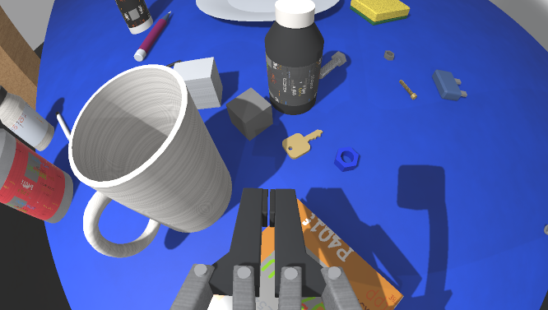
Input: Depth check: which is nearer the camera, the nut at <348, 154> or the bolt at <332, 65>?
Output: the nut
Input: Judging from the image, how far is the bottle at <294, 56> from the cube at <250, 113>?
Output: 64 millimetres
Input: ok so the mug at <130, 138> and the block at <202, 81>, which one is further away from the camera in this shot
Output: the block
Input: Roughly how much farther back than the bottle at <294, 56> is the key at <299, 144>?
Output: 48 millimetres
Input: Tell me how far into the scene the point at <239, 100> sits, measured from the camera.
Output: 220 millimetres
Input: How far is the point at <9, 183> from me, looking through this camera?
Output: 128 millimetres
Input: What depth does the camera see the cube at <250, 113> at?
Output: 213 millimetres
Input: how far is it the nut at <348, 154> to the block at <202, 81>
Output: 153 millimetres
